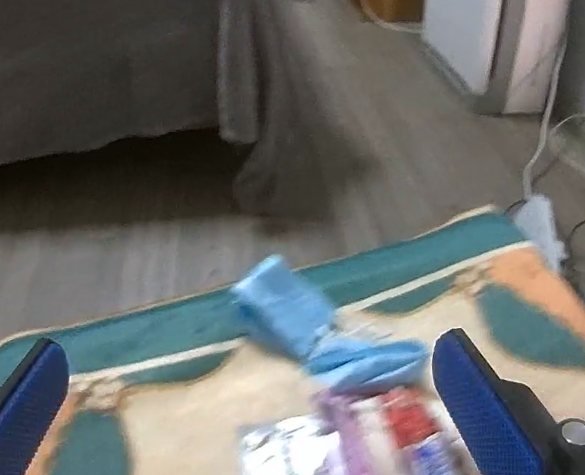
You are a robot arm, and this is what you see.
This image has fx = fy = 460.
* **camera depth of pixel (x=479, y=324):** 36.0 centimetres
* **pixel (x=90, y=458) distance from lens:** 28.2 centimetres
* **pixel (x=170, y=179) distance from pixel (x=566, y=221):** 78.7 centimetres
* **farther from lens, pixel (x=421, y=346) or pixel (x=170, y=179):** pixel (x=170, y=179)
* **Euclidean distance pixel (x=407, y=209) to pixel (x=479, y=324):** 46.7 centimetres
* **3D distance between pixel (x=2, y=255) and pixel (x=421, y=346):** 75.1 centimetres
